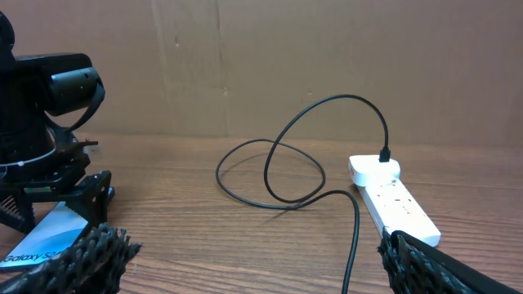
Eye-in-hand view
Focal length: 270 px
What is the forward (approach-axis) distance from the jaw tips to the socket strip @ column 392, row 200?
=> 23.2 centimeters
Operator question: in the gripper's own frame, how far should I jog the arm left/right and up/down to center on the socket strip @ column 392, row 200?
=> 18.4 centimeters right and 15.1 centimeters down
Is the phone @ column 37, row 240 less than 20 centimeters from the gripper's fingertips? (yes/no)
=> no
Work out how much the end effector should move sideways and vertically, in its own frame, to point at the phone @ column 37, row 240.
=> 29.0 centimeters left and 18.3 centimeters down
